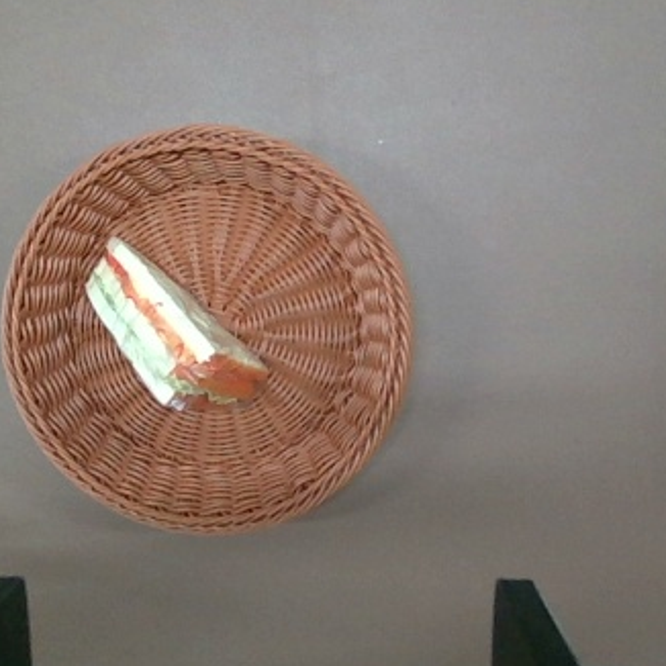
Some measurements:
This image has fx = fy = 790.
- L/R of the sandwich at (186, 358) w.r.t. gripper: left
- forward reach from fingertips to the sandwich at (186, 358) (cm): 33
